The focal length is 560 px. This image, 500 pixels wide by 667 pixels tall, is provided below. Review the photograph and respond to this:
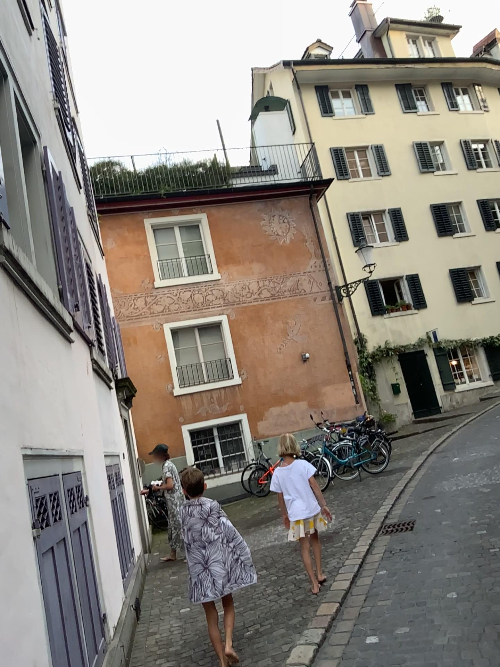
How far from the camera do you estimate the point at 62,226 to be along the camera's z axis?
4.35m

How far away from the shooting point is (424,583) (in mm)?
4199

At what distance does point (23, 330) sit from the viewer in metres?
2.62

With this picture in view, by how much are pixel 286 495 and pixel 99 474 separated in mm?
1598

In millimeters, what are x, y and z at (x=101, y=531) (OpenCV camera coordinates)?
(-1155, 1545, 4305)

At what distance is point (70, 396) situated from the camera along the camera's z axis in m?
3.72

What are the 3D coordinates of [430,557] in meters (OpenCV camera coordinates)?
(1.50, 1.90, 4.69)

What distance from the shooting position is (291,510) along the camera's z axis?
4691mm

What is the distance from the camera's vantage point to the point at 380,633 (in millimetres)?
3594

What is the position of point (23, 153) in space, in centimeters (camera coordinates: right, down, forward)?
(-152, -119, 372)

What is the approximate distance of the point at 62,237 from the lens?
432cm

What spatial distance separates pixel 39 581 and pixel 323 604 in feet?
8.62

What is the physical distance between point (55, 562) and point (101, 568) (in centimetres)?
154

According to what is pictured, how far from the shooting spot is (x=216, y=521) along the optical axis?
3670 mm

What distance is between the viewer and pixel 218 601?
358cm
